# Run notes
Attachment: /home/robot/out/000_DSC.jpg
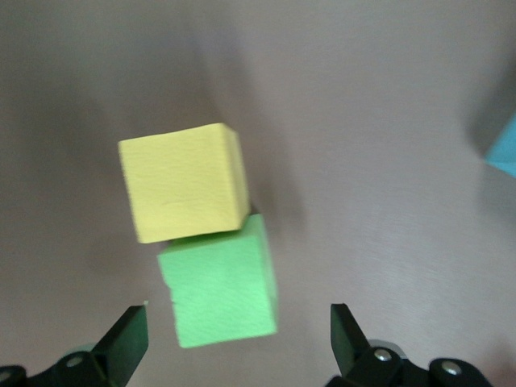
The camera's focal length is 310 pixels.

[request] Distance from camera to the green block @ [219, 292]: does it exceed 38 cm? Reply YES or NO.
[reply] NO.
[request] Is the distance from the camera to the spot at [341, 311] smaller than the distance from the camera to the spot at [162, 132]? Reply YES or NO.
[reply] YES.
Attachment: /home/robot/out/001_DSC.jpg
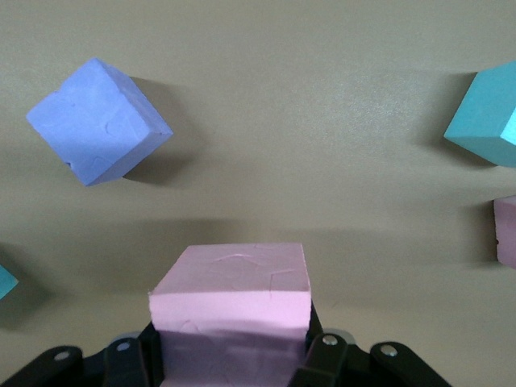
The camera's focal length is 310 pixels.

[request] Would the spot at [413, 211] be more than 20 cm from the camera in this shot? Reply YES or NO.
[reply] YES.
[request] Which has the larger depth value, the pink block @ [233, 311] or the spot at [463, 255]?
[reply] spot at [463, 255]
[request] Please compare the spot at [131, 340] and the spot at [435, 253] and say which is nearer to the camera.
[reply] spot at [131, 340]
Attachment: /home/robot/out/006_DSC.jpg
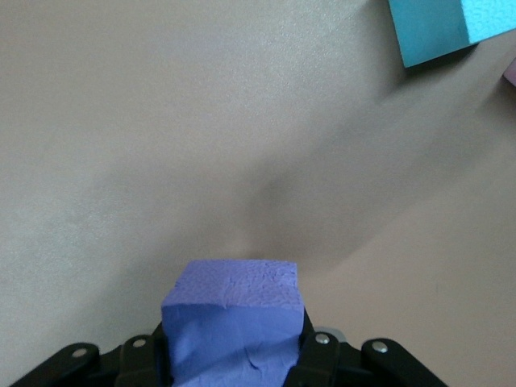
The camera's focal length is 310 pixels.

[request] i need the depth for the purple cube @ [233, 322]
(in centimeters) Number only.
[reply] 11.4
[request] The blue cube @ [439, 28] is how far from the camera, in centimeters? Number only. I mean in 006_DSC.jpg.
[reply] 17.0
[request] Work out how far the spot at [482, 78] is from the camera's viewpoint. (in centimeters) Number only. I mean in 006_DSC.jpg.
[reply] 22.3
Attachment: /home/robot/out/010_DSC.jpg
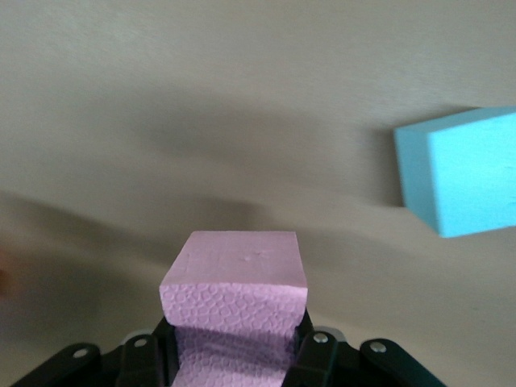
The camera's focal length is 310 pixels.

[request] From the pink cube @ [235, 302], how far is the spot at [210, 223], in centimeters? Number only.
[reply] 13.9
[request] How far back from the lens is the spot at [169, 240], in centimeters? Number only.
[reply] 26.1
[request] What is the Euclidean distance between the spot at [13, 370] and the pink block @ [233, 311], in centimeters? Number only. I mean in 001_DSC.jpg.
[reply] 30.6
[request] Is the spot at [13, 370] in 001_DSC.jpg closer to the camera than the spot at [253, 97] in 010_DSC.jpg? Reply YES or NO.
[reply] NO.
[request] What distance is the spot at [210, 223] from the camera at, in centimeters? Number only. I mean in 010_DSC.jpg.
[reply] 25.2
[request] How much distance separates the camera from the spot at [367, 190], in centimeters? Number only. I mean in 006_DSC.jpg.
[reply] 23.3
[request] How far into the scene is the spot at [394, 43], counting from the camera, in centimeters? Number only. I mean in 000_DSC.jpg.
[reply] 21.1
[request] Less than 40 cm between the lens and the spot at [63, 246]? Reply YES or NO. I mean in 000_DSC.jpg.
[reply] YES.
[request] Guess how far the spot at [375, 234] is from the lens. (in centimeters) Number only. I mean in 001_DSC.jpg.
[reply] 27.6
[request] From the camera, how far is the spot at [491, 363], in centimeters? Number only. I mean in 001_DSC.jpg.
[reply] 30.1
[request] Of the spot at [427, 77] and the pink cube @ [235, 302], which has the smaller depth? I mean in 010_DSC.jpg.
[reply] pink cube @ [235, 302]
